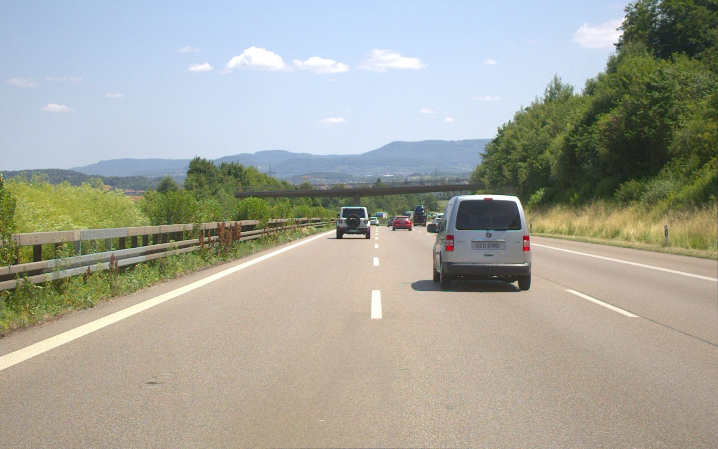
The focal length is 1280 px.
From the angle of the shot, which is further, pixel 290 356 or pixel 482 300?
pixel 482 300

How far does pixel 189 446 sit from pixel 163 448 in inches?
6.8

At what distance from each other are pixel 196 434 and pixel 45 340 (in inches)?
248

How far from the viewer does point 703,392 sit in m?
10.9

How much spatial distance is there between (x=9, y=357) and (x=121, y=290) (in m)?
8.73

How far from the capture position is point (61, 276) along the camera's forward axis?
1787cm

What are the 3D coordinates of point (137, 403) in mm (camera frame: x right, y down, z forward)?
(-1699, 1416, 9934)

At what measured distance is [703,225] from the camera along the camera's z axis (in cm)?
5579

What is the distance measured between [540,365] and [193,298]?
9.96 meters

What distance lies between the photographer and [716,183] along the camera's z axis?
67392 millimetres

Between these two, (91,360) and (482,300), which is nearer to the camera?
(91,360)

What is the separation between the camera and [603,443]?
8.40m

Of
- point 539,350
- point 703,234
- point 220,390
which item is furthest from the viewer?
point 703,234

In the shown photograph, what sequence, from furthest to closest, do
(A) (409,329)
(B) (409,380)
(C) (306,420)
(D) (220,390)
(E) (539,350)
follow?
(A) (409,329) > (E) (539,350) > (B) (409,380) > (D) (220,390) > (C) (306,420)

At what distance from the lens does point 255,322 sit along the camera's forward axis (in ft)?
55.9

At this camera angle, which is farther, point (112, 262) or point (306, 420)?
point (112, 262)

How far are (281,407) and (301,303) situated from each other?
10.8 metres

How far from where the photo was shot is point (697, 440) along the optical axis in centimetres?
860

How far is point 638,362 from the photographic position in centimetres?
1285

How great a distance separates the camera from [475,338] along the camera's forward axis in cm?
1513

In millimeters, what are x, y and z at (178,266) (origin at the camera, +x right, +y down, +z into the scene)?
(-3824, 994, 27558)

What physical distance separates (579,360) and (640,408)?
9.96 ft

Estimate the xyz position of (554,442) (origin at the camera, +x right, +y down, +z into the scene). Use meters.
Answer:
(1.30, 1.45, 8.40)
